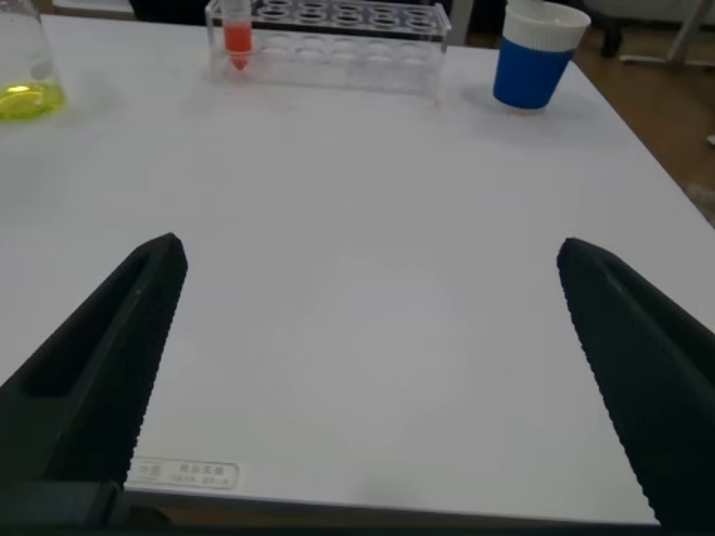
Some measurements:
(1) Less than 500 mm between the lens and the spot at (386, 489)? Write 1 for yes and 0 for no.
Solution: 1
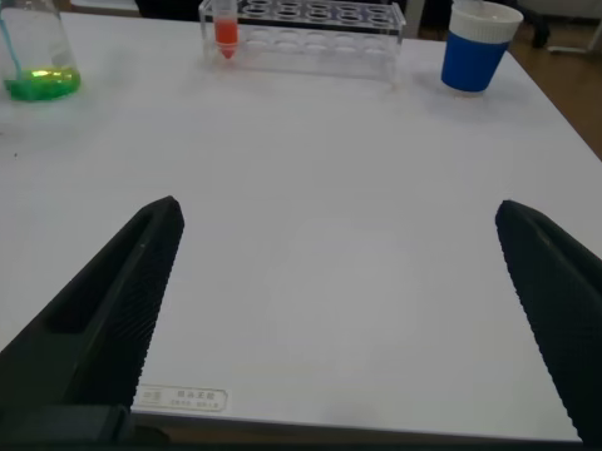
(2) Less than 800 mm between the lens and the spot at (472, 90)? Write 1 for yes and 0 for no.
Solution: 1
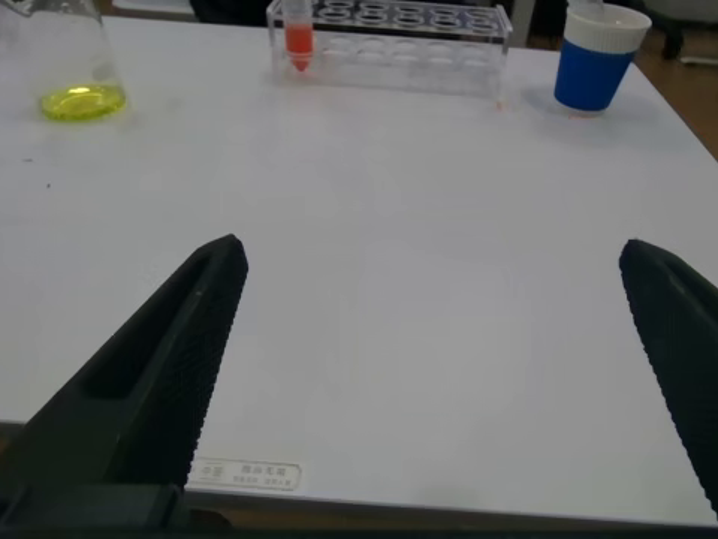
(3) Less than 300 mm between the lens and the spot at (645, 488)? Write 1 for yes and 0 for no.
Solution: 1
